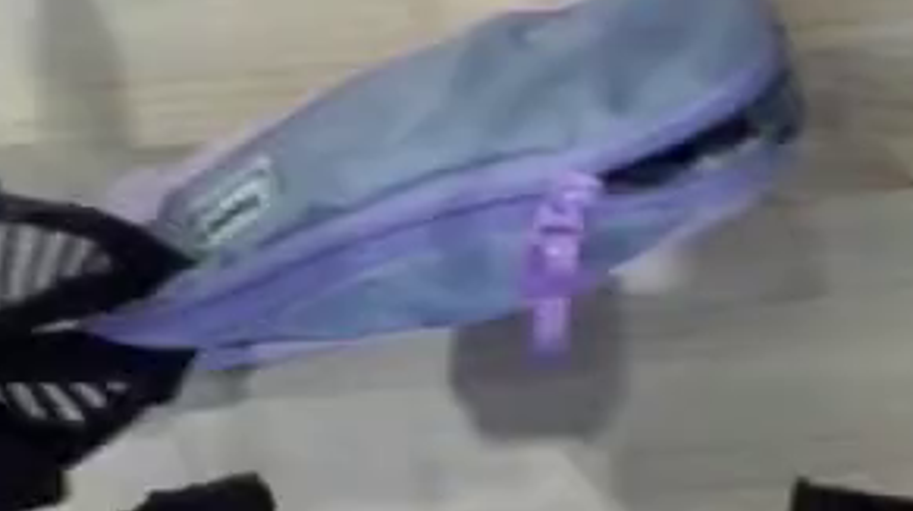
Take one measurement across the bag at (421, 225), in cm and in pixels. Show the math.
Actual span ≈ 18.4 cm
Edges: (140, 344), (788, 72)
Span in the image = √((788 - 140)² + (344 - 72)²) = 703 px
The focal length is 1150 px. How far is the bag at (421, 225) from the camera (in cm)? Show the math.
Distance = focal length × actual span / span in the image = 1150 × 18.4 / 703 = 30.1 cm
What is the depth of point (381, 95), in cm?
30.6
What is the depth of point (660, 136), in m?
0.278
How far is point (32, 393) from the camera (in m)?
0.304
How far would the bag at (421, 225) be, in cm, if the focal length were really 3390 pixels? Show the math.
Distance = focal length × actual span / span in the image = 3390 × 18.4 / 703 = 88.7 cm
